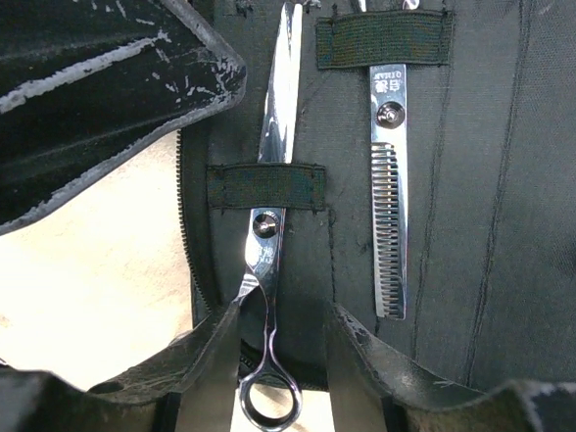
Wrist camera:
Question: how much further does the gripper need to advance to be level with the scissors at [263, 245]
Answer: 2.2 cm.

